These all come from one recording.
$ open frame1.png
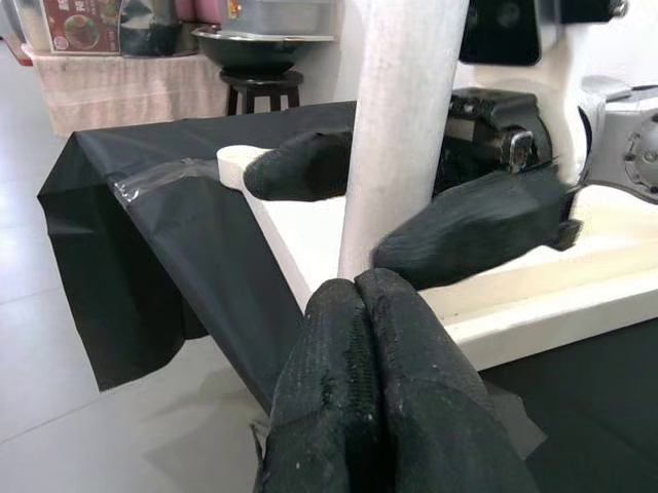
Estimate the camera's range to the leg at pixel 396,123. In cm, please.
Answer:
13.0 cm
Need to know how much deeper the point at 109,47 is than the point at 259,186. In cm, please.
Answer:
84.5 cm
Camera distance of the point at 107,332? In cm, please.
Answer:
69.2 cm
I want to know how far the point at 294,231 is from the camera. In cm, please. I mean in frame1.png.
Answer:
29.9 cm
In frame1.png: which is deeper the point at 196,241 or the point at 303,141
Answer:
the point at 196,241
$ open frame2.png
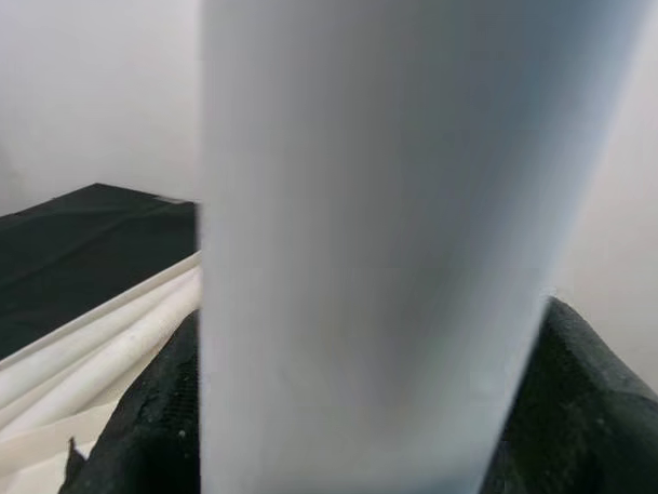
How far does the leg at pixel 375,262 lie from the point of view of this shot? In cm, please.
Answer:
5.7 cm
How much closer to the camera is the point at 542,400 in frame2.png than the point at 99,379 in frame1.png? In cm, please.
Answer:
69.8 cm
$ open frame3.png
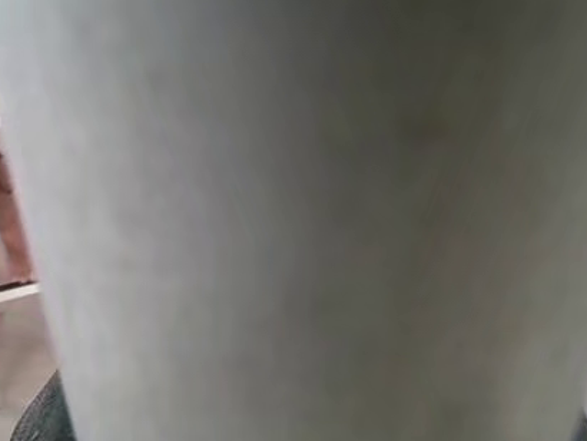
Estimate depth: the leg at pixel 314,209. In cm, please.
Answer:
4.9 cm
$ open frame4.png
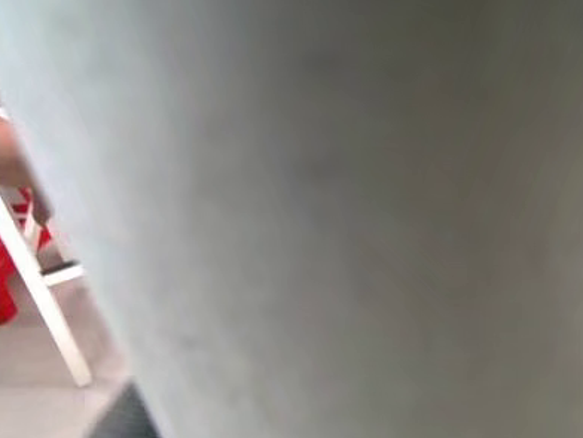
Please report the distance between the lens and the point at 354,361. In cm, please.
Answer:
4.8 cm
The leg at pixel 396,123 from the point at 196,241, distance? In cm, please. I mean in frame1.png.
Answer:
25.3 cm
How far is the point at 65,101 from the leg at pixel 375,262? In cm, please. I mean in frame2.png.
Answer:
93.6 cm
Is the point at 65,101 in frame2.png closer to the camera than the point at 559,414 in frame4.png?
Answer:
no
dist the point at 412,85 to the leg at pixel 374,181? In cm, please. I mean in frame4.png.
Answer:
0.7 cm
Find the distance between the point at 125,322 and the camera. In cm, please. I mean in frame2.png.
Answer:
38.9 cm
